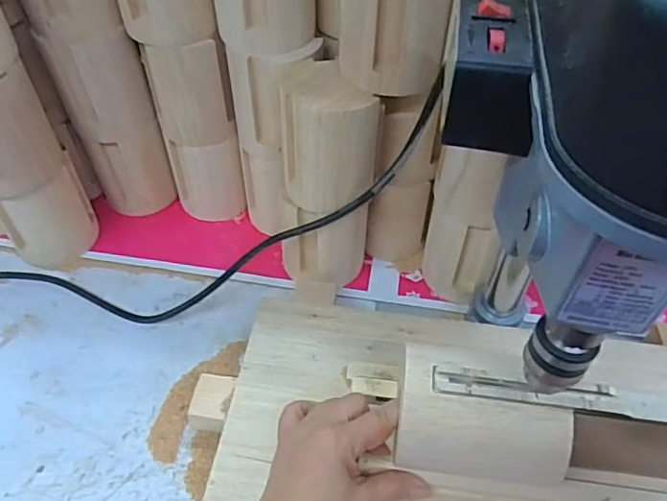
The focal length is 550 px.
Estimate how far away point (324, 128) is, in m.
0.402
